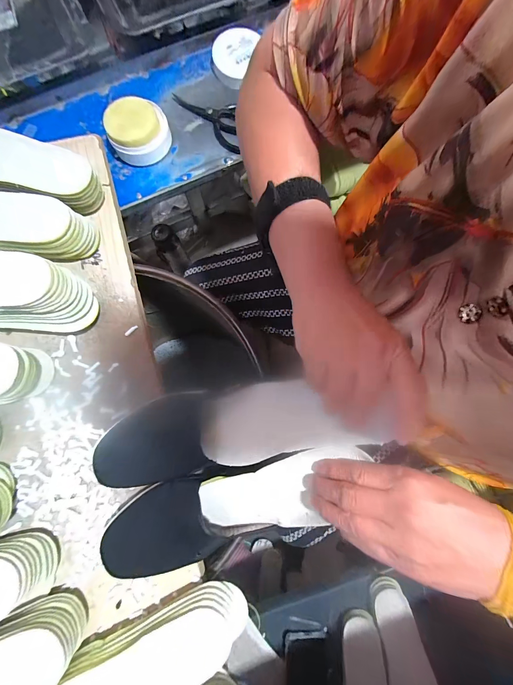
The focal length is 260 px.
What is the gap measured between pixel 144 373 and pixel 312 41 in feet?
1.204

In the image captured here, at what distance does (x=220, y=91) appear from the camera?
50.4 cm

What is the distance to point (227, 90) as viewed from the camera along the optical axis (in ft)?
1.646

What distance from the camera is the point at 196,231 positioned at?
3.533ft

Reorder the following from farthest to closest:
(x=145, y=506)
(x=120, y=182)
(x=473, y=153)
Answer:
(x=120, y=182), (x=145, y=506), (x=473, y=153)

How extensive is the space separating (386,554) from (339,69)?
33.6cm

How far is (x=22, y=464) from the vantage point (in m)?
0.335

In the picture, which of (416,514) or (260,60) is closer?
(416,514)

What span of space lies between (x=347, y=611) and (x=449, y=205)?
68.5cm

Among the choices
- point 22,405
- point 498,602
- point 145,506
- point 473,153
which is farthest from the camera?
point 22,405

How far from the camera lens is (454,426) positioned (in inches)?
7.62

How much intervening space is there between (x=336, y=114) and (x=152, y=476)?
1.296 feet

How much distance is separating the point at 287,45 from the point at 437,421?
0.300m

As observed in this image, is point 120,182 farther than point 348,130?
Yes

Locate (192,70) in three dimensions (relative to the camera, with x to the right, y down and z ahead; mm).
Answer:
(-126, -532, 510)

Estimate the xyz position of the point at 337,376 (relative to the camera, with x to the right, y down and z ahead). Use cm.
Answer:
(5.7, 2.4, 18.4)

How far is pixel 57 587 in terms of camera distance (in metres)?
0.316

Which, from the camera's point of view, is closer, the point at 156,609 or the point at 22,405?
the point at 156,609

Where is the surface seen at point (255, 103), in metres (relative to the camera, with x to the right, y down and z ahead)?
(-0.001, -0.198, 0.216)

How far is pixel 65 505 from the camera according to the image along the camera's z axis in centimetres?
32.7

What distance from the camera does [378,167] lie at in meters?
0.193

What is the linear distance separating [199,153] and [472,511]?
0.598 metres

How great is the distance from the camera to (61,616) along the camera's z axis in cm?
27.7
